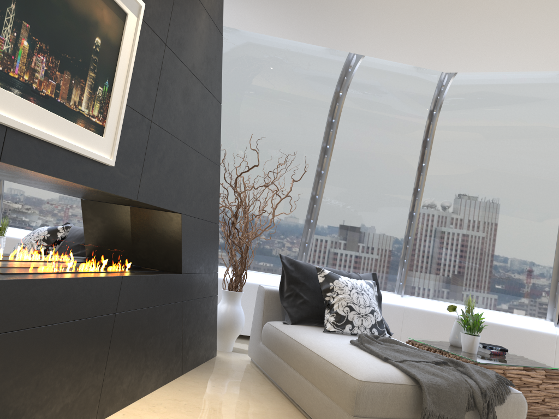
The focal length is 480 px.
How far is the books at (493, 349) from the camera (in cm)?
433.4
